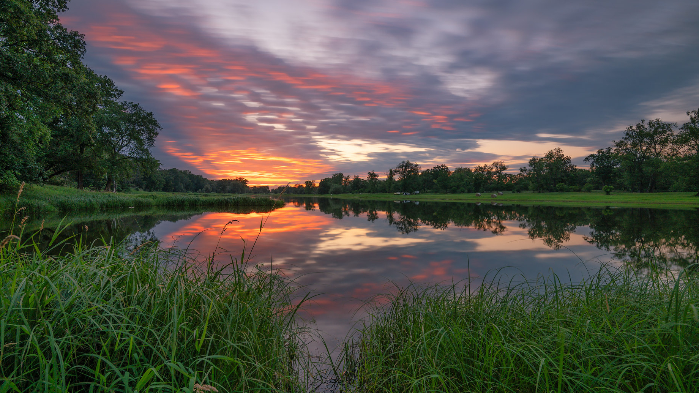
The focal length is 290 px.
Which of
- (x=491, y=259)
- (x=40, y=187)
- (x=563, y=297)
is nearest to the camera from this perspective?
(x=563, y=297)

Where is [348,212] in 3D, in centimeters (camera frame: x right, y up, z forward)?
(-16, -196, 3571)

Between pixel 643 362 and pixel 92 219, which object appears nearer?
pixel 643 362

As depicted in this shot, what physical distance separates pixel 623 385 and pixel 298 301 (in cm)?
520

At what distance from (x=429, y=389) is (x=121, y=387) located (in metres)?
2.78

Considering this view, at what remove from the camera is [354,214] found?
3266cm

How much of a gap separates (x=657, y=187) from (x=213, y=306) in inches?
3815

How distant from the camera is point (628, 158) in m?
65.9

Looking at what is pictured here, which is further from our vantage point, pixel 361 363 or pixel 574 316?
pixel 361 363

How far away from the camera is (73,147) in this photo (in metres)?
34.7

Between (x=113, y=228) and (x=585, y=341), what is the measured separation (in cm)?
2050

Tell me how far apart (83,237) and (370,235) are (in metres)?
14.5

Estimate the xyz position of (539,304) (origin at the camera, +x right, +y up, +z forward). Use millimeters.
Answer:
(2644, -1501, 4130)

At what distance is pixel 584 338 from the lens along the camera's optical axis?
109 inches

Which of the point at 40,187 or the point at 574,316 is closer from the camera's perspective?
the point at 574,316

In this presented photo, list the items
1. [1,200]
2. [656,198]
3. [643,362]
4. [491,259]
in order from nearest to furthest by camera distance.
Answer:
[643,362], [491,259], [1,200], [656,198]

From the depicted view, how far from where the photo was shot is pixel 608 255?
38.0 feet

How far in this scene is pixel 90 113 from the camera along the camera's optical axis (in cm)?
2045

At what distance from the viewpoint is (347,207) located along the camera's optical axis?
4705 cm

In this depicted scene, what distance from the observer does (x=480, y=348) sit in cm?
301

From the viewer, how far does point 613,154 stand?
249ft

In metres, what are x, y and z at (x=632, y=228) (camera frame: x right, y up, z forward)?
(16.80, -1.91, 17.73)

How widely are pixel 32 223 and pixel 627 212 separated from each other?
47649 mm
